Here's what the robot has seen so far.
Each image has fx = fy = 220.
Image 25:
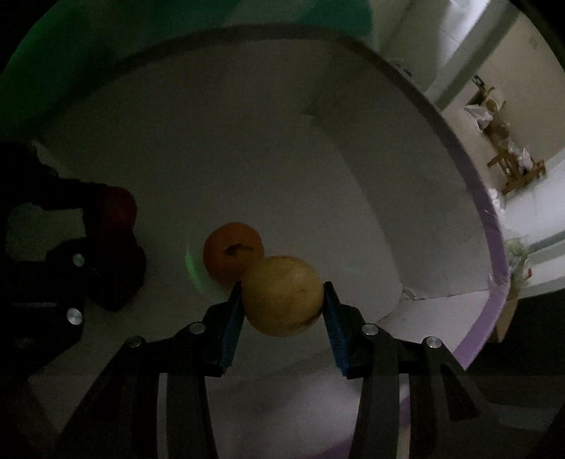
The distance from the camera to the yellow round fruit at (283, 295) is 9.7 centimetres.
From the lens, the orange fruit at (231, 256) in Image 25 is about 15.9 centimetres away.
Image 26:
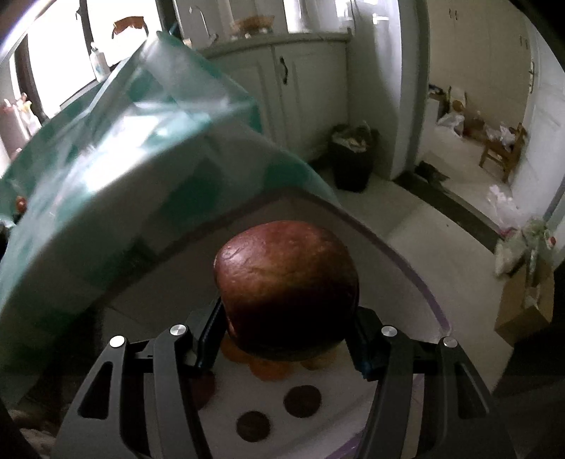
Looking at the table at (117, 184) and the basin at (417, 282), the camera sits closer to the table.
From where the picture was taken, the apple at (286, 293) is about 7.1 centimetres away.
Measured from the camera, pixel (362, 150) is 87.6 centimetres away.
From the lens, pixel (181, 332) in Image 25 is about 7.3 centimetres away.
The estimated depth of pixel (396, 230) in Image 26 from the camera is 88.0 centimetres.
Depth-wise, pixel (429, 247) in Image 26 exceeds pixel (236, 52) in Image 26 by 23.1 centimetres.
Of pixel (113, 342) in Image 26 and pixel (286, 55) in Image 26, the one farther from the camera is pixel (286, 55) in Image 26.
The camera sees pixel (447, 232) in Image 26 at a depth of 82.5 centimetres.
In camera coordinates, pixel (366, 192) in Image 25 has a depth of 22.8 centimetres.
